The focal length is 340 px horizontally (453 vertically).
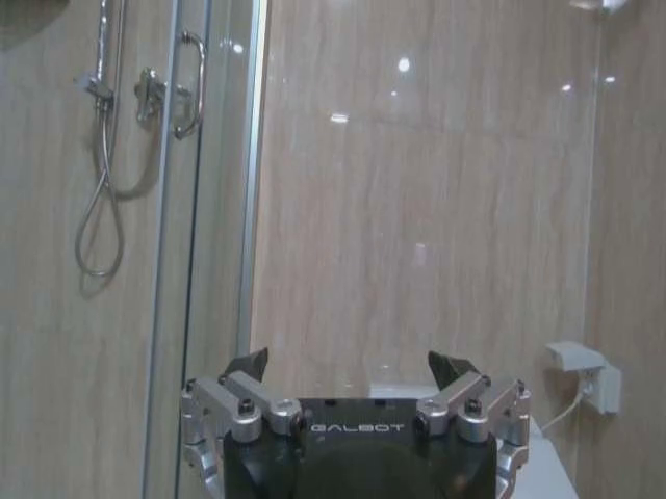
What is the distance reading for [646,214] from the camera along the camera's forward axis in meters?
0.85

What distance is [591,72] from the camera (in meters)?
1.07

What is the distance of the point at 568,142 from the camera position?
1.06 m

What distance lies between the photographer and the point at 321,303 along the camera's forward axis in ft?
3.47

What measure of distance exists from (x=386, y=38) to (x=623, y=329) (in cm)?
92.9

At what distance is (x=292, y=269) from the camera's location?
3.488 ft

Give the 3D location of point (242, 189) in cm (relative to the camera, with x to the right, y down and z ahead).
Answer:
(-26.4, -13.6, 94.6)

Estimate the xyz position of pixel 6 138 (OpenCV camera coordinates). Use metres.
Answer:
(-1.061, -0.279, 1.075)

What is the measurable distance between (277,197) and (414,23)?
0.61 m

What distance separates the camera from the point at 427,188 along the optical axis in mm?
1055

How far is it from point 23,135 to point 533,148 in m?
1.64

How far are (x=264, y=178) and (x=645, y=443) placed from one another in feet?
3.78

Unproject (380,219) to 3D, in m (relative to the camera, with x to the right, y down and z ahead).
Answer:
(0.137, -0.081, 1.055)

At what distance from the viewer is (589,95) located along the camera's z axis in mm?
1067

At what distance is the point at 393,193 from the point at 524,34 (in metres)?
0.59

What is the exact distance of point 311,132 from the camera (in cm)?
107.8

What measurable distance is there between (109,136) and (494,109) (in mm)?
1229

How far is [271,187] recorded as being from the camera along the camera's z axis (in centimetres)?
107.5
